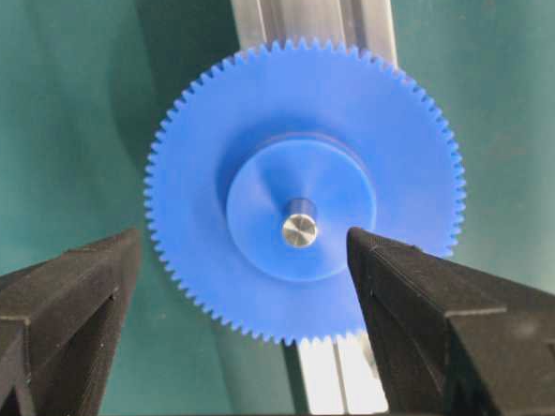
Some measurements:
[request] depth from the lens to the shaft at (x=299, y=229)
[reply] Depth: 7.7 inches.
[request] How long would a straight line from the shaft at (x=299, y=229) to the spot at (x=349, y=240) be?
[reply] It comes to 1.6 inches.
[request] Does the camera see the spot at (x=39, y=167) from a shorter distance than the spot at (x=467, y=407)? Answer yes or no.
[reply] No.
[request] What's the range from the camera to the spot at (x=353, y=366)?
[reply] 10.5 inches.
